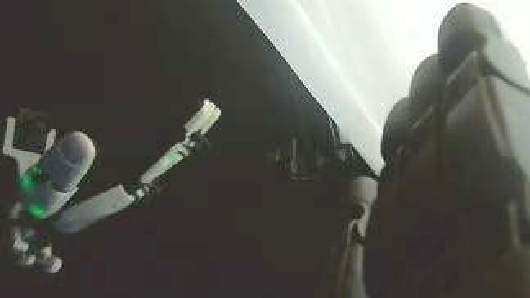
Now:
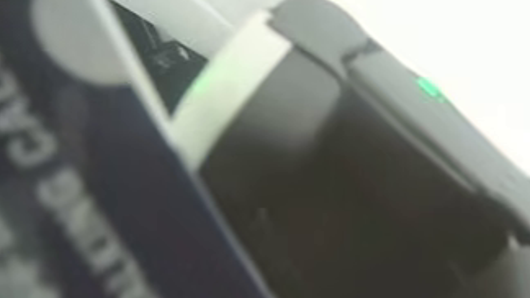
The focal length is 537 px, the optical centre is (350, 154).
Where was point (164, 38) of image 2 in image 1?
[343, 140]
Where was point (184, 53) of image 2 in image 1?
[352, 153]
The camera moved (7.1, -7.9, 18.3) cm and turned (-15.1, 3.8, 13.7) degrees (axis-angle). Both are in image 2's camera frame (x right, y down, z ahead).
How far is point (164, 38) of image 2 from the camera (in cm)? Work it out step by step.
Same point in image 1: (343, 140)
Lens distortion: small
Corrected for the turn = (343, 140) rotated by (15.1, -3.8, -13.7) degrees = (286, 2)
Parallax in x = 286 − 164 = 122 px
Pixels from centre = 286 − 350 = -64 px
Depth = (focal length × move right − pixels from centre × move ahead) / parallax = (537 × 7.1 − (-64) × 18.3) / 122 = (3812.7 − (-1171.2)) / 122 = 4983.9 / 122 = 40.9 cm
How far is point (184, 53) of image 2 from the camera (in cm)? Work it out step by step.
Same point in image 1: (352, 153)
Lens distortion: small
Corrected for the turn = (352, 153) rotated by (15.1, -3.8, -13.7) degrees = (298, 13)
Parallax in x = 298 − 184 = 114 px
Pixels from centre = 298 − 350 = -52 px
Depth = (focal length × move right − pixels from centre × move ahead) / parallax = (537 × 7.1 − (-52) × 18.3) / 114 = (3812.7 − (-951.6)) / 114 = 4764.3 / 114 = 41.8 cm
